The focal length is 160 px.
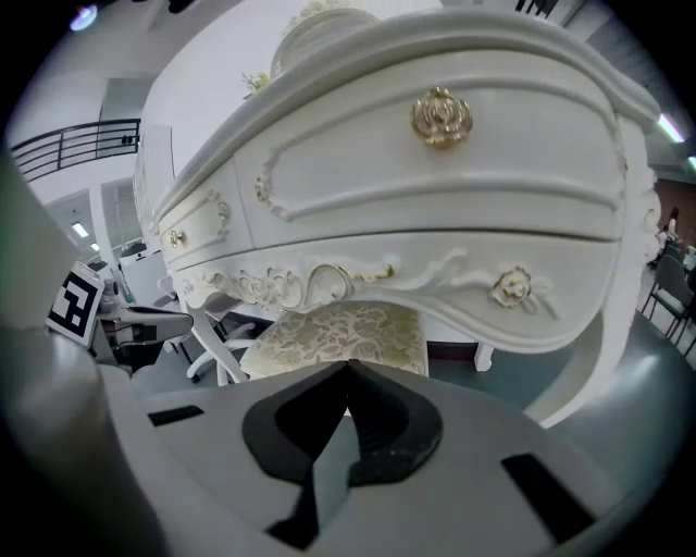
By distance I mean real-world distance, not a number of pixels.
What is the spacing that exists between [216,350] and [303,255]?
57.4 cm

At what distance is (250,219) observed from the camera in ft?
0.546

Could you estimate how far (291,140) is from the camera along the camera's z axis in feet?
0.363

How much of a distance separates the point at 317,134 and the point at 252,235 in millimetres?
130

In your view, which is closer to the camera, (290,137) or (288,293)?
(290,137)

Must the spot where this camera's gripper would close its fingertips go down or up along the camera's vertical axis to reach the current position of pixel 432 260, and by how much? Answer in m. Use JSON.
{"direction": "up", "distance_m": 0.067}

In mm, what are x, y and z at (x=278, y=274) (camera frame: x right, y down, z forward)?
(-77, -7, 175)

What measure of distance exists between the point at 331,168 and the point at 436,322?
642 mm

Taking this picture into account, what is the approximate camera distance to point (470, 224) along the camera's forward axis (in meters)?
0.086

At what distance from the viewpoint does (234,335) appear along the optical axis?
829mm

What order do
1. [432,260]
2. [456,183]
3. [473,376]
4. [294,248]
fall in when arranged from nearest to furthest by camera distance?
1. [456,183]
2. [432,260]
3. [294,248]
4. [473,376]

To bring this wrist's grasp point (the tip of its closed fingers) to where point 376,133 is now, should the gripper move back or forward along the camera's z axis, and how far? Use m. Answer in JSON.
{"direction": "back", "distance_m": 0.021}

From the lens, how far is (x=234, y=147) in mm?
131

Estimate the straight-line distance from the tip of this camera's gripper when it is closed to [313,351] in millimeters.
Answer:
174

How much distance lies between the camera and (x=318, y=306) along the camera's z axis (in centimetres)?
17.2

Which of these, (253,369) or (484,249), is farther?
(253,369)

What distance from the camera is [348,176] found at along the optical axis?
0.108 m

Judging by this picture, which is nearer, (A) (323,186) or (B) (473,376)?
(A) (323,186)

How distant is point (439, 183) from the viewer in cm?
8.4

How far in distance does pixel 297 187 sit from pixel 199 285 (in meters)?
0.296

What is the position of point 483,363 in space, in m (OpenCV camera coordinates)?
(0.533, 0.326, 0.499)

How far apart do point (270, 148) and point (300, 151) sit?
3.8cm

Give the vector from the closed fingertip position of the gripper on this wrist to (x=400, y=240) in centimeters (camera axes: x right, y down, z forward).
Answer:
(4.4, -8.2, 0.5)

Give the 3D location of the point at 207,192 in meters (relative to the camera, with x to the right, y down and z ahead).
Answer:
(-0.199, -0.126, 0.172)

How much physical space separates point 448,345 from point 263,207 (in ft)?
2.475

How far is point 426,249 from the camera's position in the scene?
105 mm

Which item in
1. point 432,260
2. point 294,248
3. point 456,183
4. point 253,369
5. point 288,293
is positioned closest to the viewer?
point 456,183
